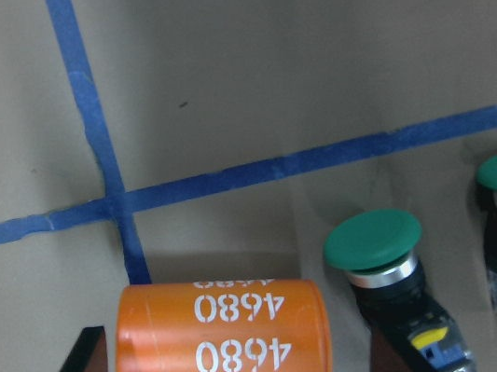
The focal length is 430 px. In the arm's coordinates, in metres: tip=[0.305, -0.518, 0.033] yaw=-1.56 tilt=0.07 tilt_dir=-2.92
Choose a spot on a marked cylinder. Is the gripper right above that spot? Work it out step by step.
Marked cylinder: at (223, 337)
Going straight down, the gripper lands at: (234, 334)
Error right in the picture ≈ -0.004 m
Error up in the picture ≈ 0.000 m
Picture right, in the arm's axes = (cos(yaw), sin(yaw)) = (cos(-1.56), sin(-1.56)) = (0.011, -1.000)
Picture up, in the arm's axes = (-sin(yaw), cos(yaw)) = (1.000, 0.011)
Move = error right × picture right + error up × picture up = -0.004 × (0.011, -1.000) + 0.000 × (1.000, 0.011) = (0.000, 0.004) m
New position = tip + move = (0.305, -0.518) + (0.000, 0.004) = (0.305, -0.514) m
Length of the move = √(0.000² + 0.004²) = 0.004 m
Lined up (within 0.02 m)? 0.004 < 0.02, so yes
